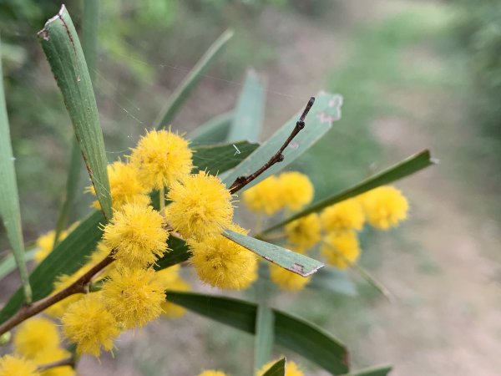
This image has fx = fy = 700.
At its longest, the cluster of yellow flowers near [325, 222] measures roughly 4 centimeters.
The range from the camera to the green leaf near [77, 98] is 10 centimeters.
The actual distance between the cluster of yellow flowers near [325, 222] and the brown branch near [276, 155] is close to 6 centimeters.
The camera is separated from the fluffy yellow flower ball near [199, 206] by 10 centimeters.
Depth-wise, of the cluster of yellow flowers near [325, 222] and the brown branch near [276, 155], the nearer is the brown branch.
